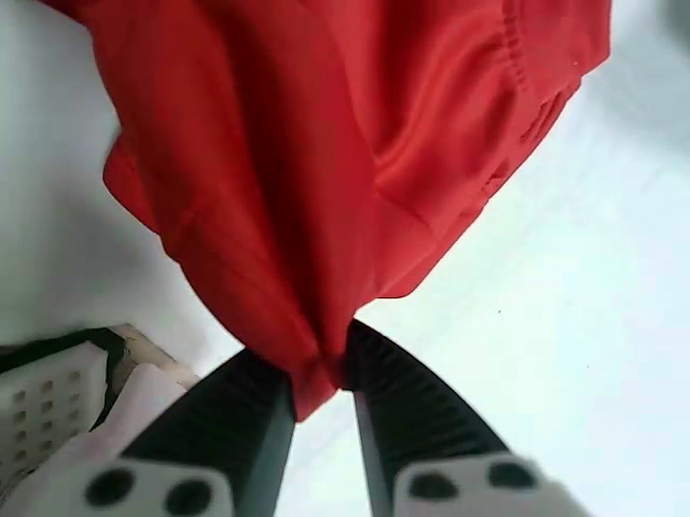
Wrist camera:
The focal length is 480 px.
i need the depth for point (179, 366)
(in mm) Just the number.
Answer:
202
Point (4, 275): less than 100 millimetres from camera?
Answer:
nope
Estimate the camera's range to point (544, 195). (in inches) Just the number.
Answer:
8.0
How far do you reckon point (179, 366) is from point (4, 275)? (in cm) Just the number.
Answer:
7.3
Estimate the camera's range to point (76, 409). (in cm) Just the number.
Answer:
18.4
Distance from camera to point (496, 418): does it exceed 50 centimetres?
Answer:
nope
